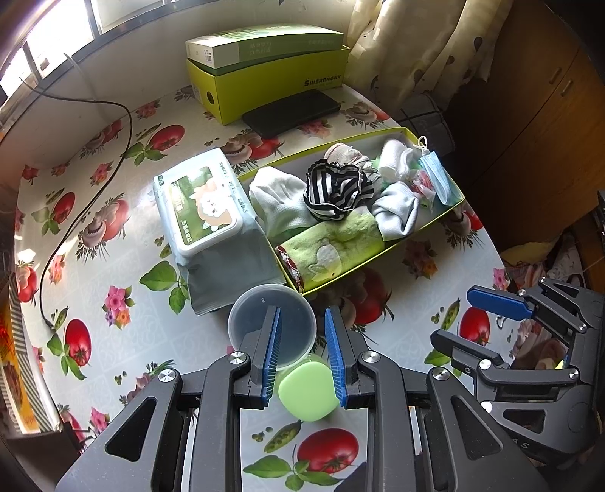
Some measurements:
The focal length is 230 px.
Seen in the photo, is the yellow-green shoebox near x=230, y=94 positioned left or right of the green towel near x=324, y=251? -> left
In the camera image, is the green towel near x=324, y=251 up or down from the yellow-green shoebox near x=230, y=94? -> down
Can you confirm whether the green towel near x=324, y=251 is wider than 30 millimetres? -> yes
